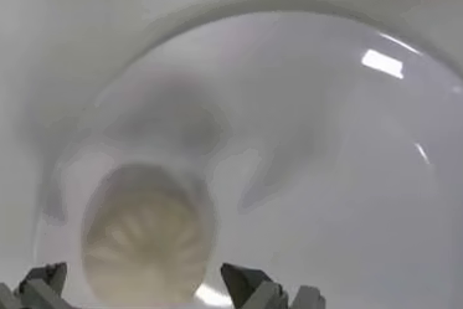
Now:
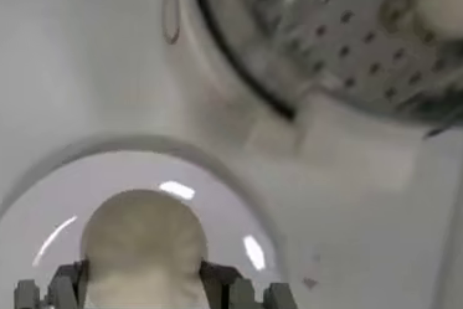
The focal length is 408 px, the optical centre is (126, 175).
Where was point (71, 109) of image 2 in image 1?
out of view
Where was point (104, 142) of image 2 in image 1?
[179, 27]
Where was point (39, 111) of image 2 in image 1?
[72, 3]
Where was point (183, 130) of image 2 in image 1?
out of view
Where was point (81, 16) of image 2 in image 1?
out of view
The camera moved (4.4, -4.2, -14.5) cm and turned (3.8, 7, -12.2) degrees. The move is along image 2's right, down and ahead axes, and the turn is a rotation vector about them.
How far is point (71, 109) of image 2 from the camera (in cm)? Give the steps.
Match in image 1: out of view, so can't triangulate
Depth by eye ≈ 43.5 cm
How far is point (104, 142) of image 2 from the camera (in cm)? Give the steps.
Match in image 1: (179, 27)
Lens distortion: small
Corrected for the turn = (179, 27) rotated by (-3.8, -7, 12.2) degrees = (155, 67)
Shift in y = 67 − 142 = -75 px
Pixels from centre = 67 − 175 = -108 px
Depth = (focal length × move down − pixels from centre × move ahead) / shift = (408 × (-4.2) − (-108) × (-14.5)) / (-75) = (-1713.6 − 1566) / (-75) = -3279.6 / (-75) = 43.7 cm
